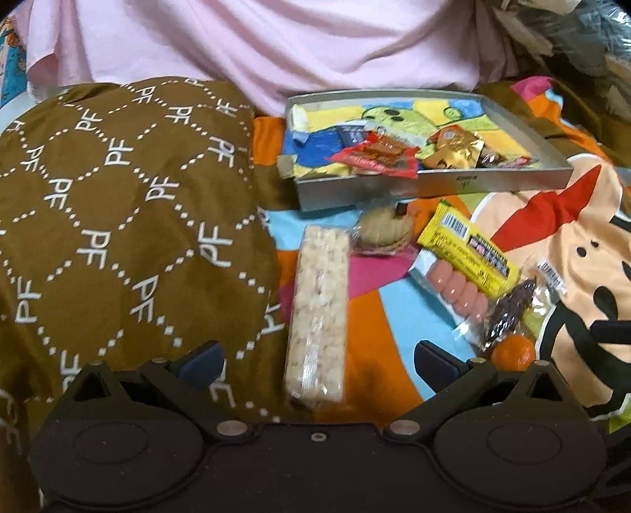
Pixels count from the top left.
Question: Can you tell how far pixel (103, 263) is from the camera? Round it.
Answer: 7 inches

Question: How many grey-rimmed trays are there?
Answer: There is one grey-rimmed tray.

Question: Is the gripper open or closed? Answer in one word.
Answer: Open

Question: Estimate the distance from the camera to pixel (114, 208). Round it.
Answer: 8 inches

Question: What's the range from the camera to the tray at (434, 186)? Round it.
Answer: 10 inches

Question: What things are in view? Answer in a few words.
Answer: Tray, wrapped snacks, small orange fruit, patterned fabrics, gripper

